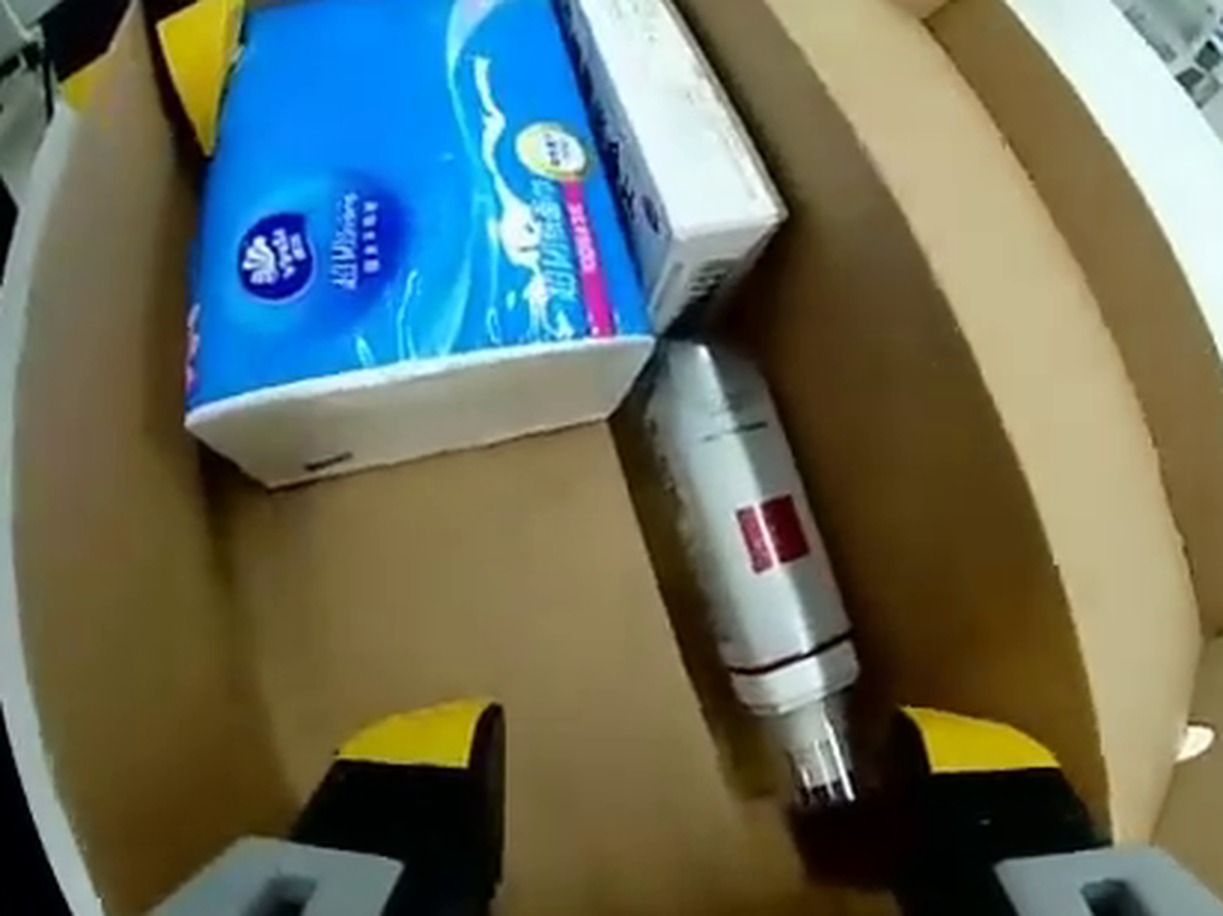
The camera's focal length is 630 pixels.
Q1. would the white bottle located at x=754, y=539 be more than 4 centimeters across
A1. no

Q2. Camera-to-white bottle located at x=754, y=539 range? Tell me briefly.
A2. Roughly 14.0 centimeters from the viewpoint.

